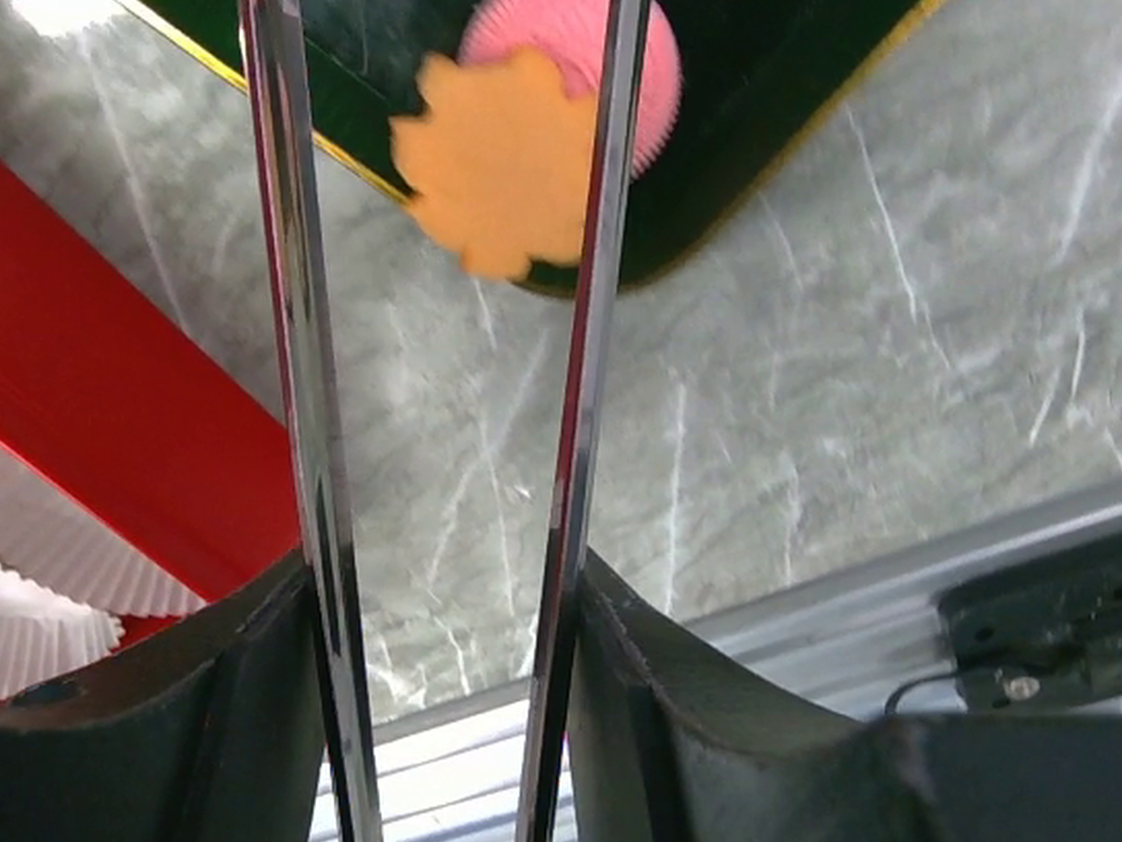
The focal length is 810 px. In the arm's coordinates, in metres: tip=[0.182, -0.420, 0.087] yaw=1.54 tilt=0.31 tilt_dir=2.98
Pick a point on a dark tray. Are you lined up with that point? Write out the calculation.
Dark tray: at (778, 31)
Going straight down, the gripper lands at: (453, 366)
Gap right in the picture ≈ 0.067 m
Gap up in the picture ≈ 0.079 m
Picture right, in the arm's axes = (cos(yaw), sin(yaw)) = (cos(1.54), sin(1.54)) = (0.031, 1.000)
Picture up, in the arm's axes = (-sin(yaw), cos(yaw)) = (-1.000, 0.031)
Move = gap right * picture right + gap up * picture up = 0.067 * (0.031, 1.000) + 0.079 * (-1.000, 0.031) = (-0.077, 0.069) m
Goal = tip + move = (0.182, -0.420) + (-0.077, 0.069) = (0.105, -0.351) m
Distance to move = sqrt((-0.077)^2 + 0.069^2) = 0.103 m
Lined up (within 0.02 m)? 0.103 >= 0.02, so no
